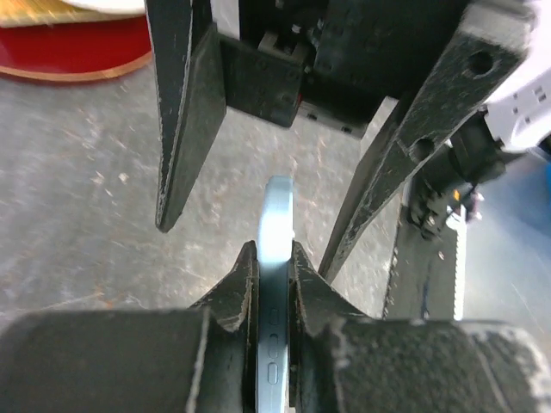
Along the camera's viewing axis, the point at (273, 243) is 11.8 centimetres out.
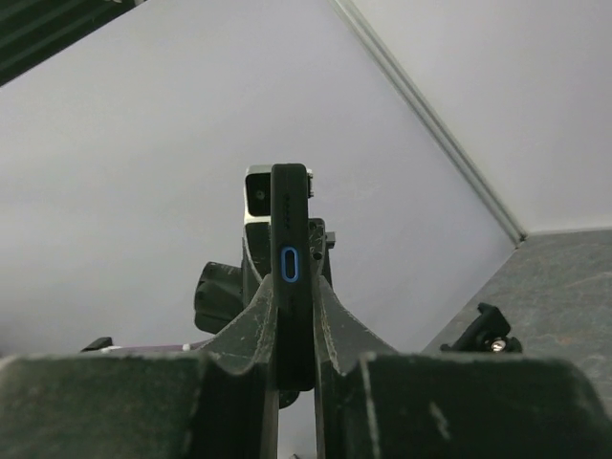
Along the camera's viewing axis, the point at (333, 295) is 11.7 centimetres out.
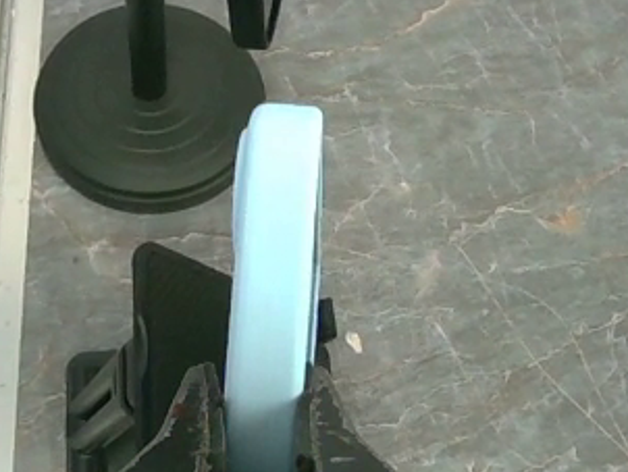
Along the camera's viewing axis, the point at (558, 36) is 45.9 centimetres out.
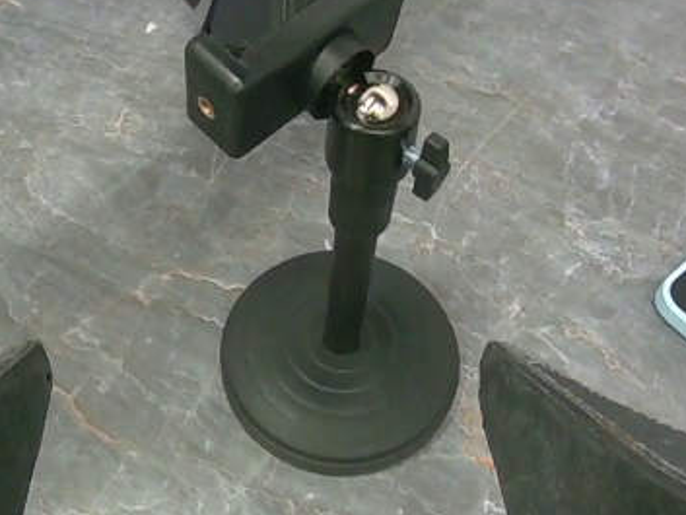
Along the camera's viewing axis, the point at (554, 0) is 52.4 centimetres out.
